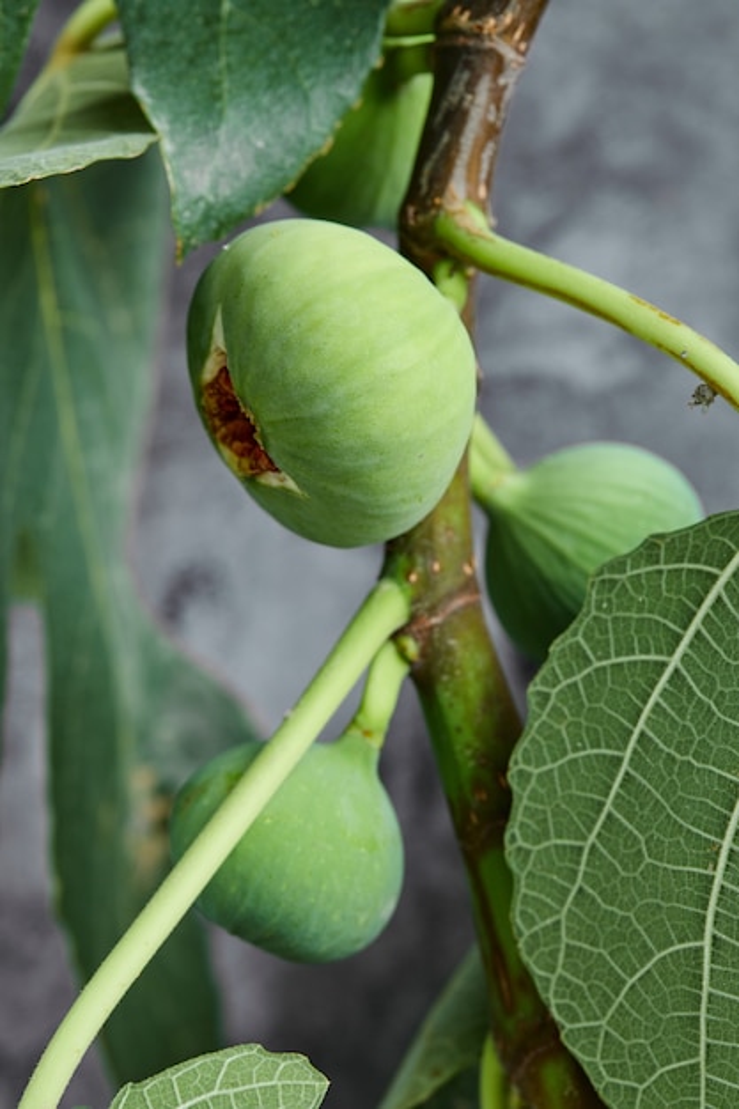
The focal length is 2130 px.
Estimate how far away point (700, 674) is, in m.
0.31
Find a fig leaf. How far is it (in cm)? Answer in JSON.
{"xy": [231, 1083], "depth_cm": 29.8}
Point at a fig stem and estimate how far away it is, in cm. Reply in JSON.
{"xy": [380, 695], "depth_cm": 34.1}
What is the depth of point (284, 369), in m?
0.30
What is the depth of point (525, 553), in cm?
38.3
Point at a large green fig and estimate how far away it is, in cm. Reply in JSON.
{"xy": [330, 380], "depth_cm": 29.5}
